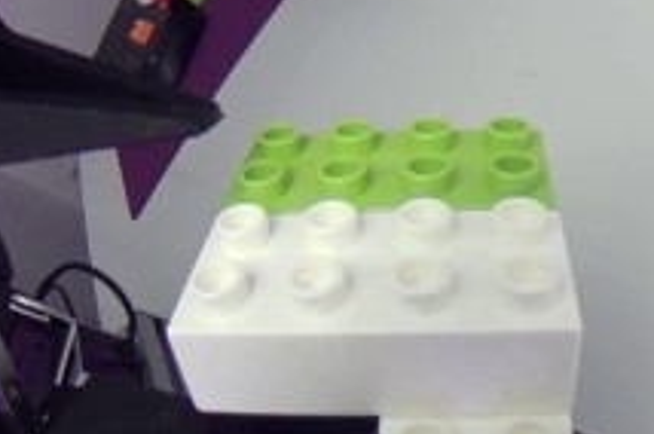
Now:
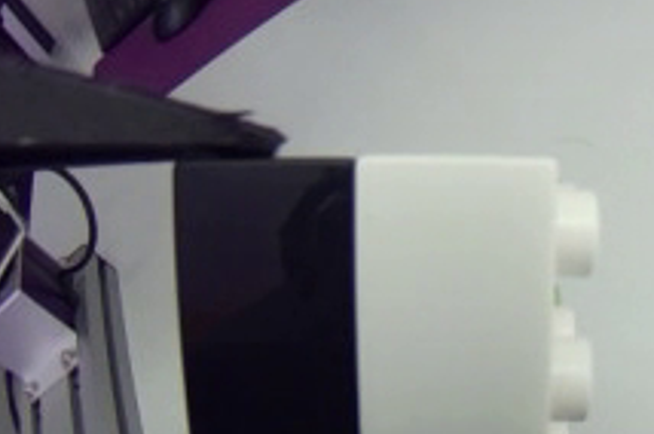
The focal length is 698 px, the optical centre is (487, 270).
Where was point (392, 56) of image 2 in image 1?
[355, 45]
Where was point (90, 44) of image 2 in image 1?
hidden
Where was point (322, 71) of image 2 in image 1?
[300, 80]
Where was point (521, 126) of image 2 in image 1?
[474, 75]
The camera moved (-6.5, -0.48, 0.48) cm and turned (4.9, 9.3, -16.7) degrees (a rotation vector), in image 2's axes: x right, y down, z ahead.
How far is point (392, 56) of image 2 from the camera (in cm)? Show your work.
In image 1: (355, 45)
Lens distortion: too large to triangulate
Estimated depth ≈ 50.7 cm
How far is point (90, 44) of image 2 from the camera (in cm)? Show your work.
In image 1: hidden, so can't triangulate
Estimated depth ≈ 84.7 cm
